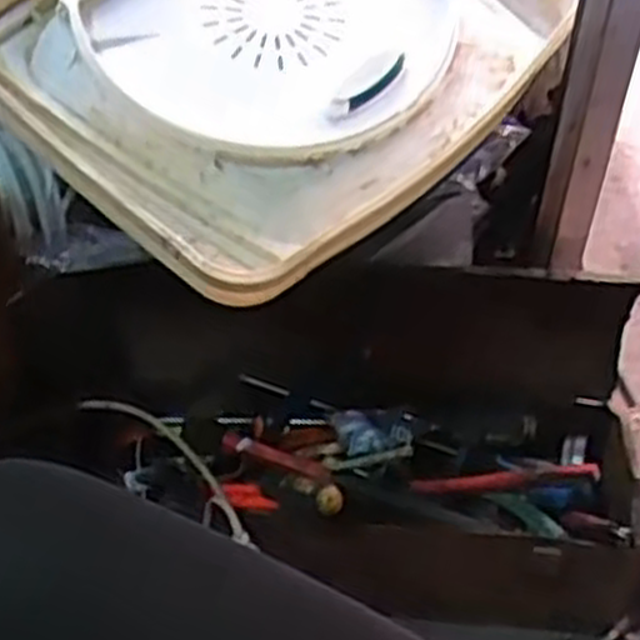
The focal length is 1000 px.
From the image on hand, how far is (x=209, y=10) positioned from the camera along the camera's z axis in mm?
749

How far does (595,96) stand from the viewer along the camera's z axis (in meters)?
0.747

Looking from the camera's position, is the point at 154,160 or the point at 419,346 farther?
the point at 419,346

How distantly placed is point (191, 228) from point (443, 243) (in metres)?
0.248

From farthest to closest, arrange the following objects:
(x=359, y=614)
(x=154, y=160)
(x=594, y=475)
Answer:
(x=594, y=475)
(x=154, y=160)
(x=359, y=614)

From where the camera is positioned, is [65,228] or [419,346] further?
[419,346]

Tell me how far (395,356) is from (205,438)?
0.603ft

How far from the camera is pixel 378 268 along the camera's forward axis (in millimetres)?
817

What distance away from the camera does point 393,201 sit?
2.276 ft

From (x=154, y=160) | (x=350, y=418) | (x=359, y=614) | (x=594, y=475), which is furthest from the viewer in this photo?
(x=350, y=418)

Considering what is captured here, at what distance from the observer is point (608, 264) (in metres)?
1.190

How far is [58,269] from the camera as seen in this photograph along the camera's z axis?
0.777 metres

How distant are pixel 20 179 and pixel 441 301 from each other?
355 millimetres

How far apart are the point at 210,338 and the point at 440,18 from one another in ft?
1.090

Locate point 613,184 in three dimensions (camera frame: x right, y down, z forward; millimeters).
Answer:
(374, -175, 1348)

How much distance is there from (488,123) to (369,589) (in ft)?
1.259

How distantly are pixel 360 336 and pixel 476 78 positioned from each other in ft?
0.787

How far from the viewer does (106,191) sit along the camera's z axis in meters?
0.649

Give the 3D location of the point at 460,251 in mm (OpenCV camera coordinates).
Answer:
(115, -56, 851)

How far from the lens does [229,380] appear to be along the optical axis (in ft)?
2.904

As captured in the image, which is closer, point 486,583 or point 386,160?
point 386,160

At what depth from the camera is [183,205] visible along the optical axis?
0.702 m

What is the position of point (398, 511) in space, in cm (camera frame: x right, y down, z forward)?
(6.0, 15.0, 79.4)
